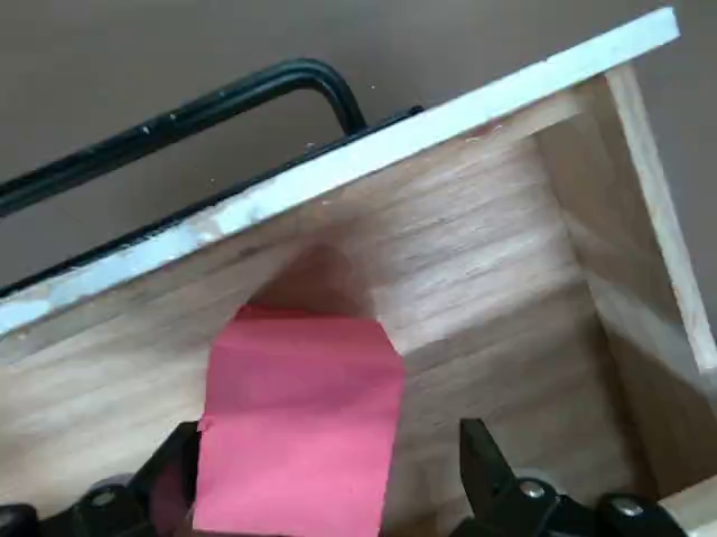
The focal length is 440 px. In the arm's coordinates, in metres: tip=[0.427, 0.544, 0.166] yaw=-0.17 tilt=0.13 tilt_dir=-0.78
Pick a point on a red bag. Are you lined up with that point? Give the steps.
Red bag: at (287, 393)
Going straight down, the gripper lands at: (336, 422)
Gap right in the picture ≈ -0.015 m
Gap up in the picture ≈ 0.022 m
Picture right, in the arm's axes = (cos(yaw), sin(yaw)) = (cos(-0.17), sin(-0.17)) = (0.986, -0.169)
Picture up, in the arm's axes = (-sin(yaw), cos(yaw)) = (0.169, 0.986)
Move = gap right · picture right + gap up · picture up = -0.015 · (0.986, -0.169) + 0.022 · (0.169, 0.986) = (-0.011, 0.024) m
Goal = tip + move = (0.427, 0.544) + (-0.011, 0.024) = (0.416, 0.568) m
Distance to move = √((-0.011)² + 0.024²) = 0.026 m
Lined up (within 0.02 m)? 0.026 ≥ 0.02, so no
